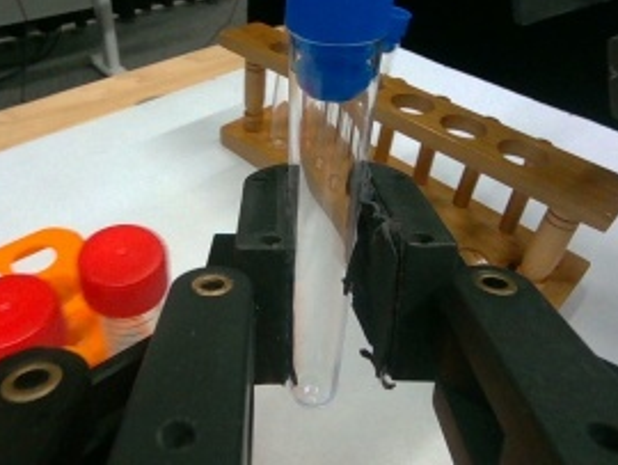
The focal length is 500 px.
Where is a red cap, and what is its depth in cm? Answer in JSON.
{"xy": [124, 253], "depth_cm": 11.5}
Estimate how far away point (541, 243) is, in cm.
22.9
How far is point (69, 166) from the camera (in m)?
0.34
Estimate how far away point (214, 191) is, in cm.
32.8
